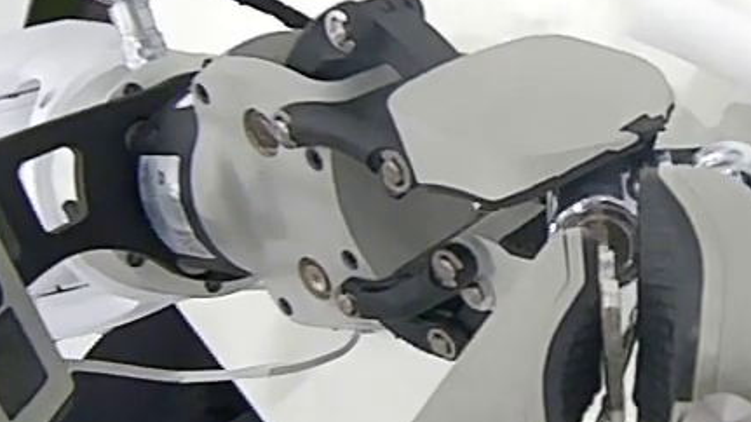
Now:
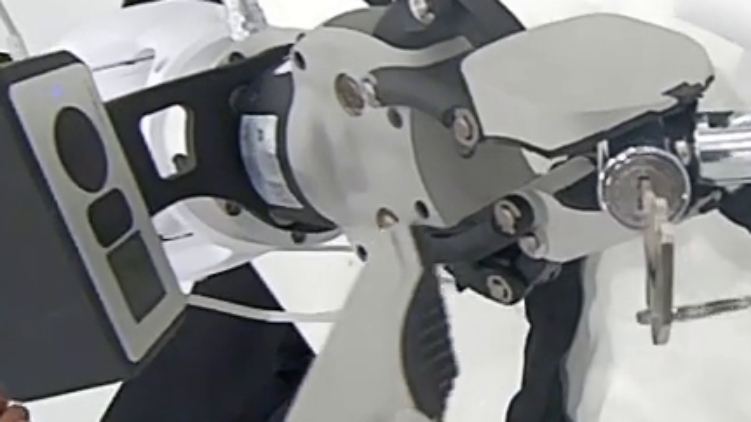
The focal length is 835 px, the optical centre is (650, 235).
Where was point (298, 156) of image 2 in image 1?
[206, 200]
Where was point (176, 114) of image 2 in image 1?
[64, 156]
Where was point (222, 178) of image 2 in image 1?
[120, 227]
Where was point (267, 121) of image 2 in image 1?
[168, 162]
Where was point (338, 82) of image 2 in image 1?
[248, 119]
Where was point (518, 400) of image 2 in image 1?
out of view
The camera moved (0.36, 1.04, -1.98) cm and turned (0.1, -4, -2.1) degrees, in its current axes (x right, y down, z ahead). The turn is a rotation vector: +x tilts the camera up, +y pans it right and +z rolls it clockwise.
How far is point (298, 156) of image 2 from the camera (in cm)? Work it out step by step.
In image 1: (206, 200)
Lens distortion: small
Without the rotation = (206, 200) rotated by (-0.1, 4, 2.1) degrees = (280, 188)
Shift in y = 188 − 156 = 32 px
Pixels from centre = 188 − 235 = -47 px
Depth = (focal length × move down − pixels from centre × move ahead) / shift = (835 × 1.04 − (-47) × (-1.98)) / 32 = (868.4 − 93.06) / 32 = 775.34 / 32 = 24.2 cm
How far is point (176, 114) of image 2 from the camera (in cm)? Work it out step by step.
In image 1: (64, 156)
Lens distortion: too large to triangulate
Depth by eye ≈ 25.5 cm
